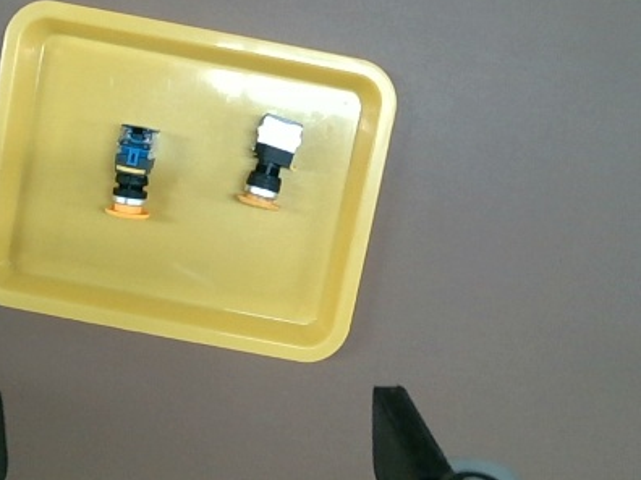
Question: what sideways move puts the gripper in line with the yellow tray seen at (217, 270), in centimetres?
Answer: Approximately 0.3 cm right.

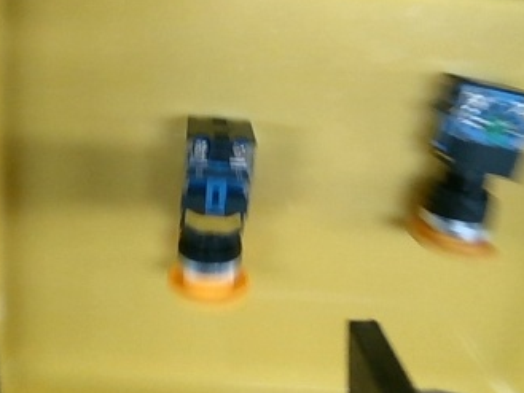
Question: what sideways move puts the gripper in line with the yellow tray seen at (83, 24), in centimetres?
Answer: Approximately 4.5 cm left.

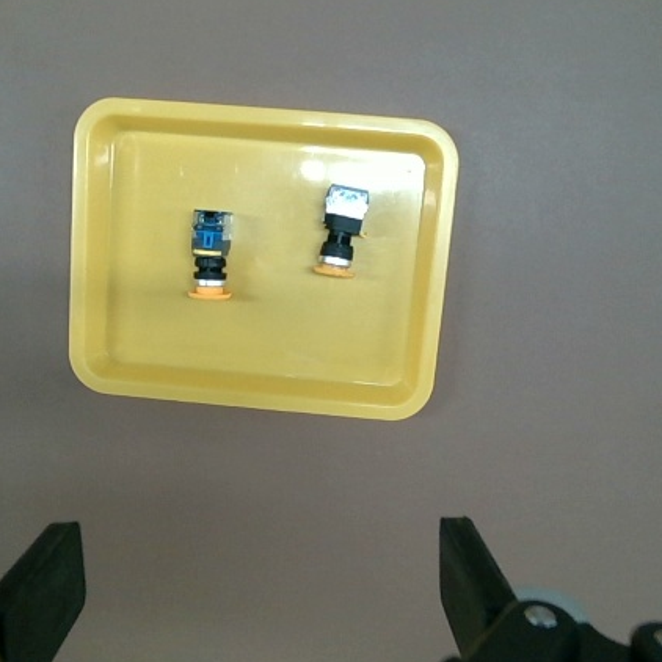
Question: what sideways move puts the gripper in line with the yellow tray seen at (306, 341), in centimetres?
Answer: Approximately 1.9 cm right.

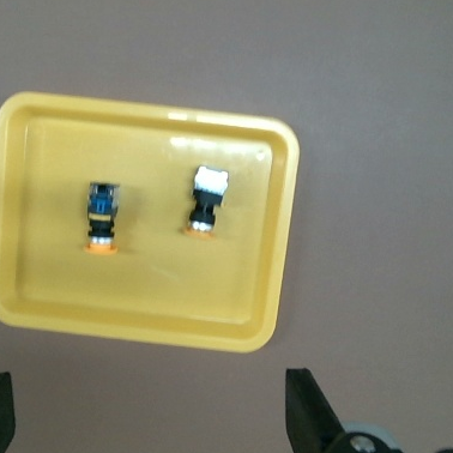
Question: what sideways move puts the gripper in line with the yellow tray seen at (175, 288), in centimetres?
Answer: Approximately 0.9 cm right.

